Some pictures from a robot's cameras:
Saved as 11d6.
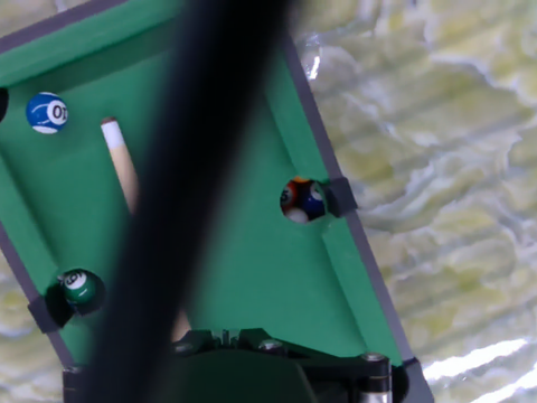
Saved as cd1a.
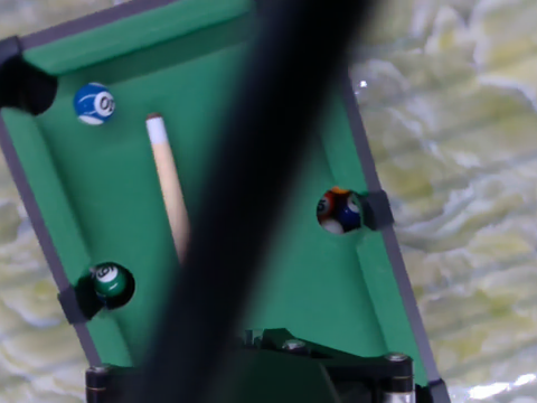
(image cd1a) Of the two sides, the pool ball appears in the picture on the left.
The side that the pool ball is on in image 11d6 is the left.
